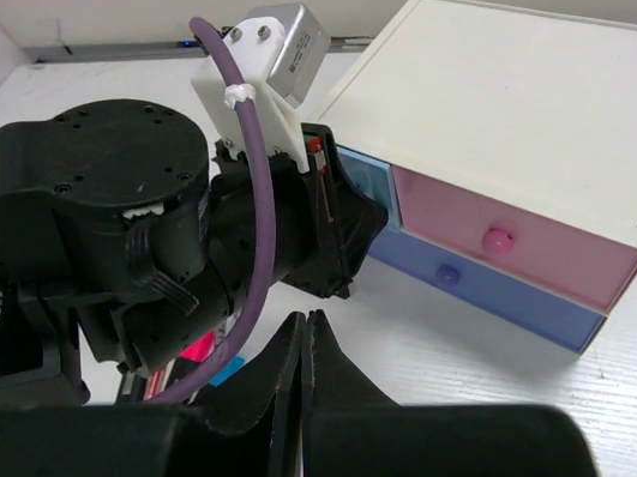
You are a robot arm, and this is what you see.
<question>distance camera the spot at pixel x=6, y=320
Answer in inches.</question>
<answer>Estimated at 7.3 inches.</answer>
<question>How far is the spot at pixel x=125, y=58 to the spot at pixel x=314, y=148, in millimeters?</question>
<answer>Just about 669 millimeters.</answer>
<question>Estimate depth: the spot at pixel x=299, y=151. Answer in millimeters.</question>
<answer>Maybe 233 millimeters.</answer>
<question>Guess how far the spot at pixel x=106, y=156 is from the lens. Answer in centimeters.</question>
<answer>It's 15.6 centimeters away.</answer>
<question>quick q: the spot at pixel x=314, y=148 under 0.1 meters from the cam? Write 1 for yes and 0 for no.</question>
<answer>0</answer>
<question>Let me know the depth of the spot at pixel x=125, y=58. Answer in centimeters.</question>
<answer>78.1 centimeters.</answer>
